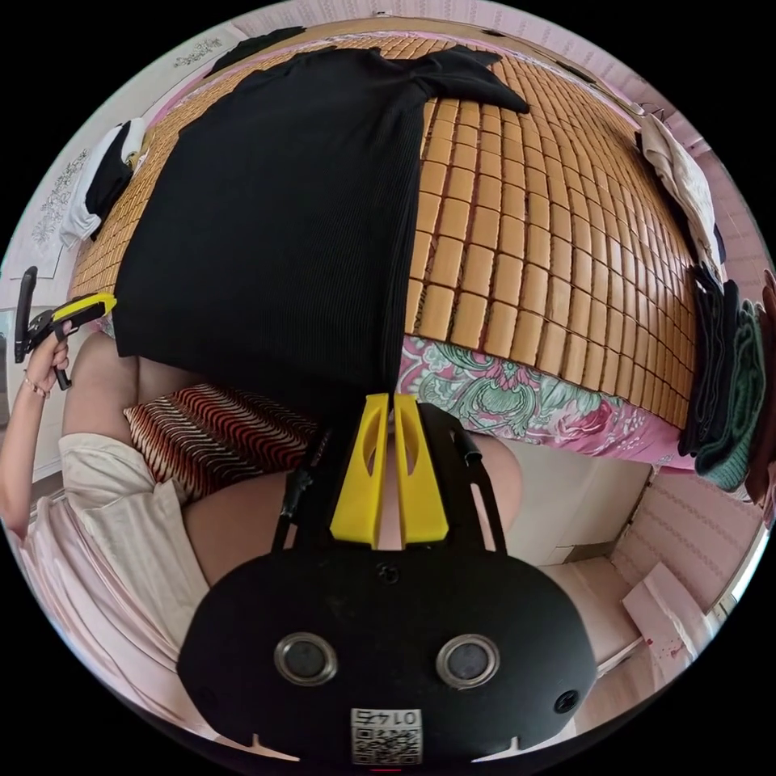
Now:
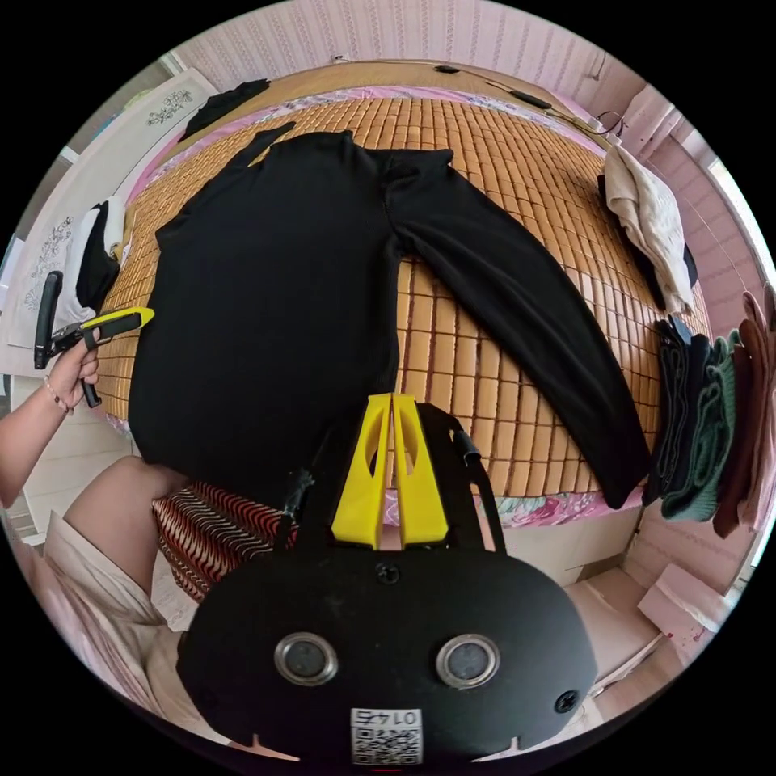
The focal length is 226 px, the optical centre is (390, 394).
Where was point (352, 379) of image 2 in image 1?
[377, 198]
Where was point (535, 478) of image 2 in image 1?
[592, 364]
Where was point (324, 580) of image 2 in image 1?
on the gripper
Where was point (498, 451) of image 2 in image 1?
[553, 311]
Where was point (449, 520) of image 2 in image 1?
on the gripper
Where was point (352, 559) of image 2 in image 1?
on the gripper
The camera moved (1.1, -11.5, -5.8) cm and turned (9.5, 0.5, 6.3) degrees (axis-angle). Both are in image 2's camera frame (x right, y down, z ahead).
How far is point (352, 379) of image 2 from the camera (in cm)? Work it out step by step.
In image 1: (377, 198)
Lens distortion: too large to triangulate
Depth ≈ 22.5 cm
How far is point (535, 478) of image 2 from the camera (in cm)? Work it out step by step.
In image 1: (592, 364)
Lens distortion: too large to triangulate
Depth ≈ 21.5 cm
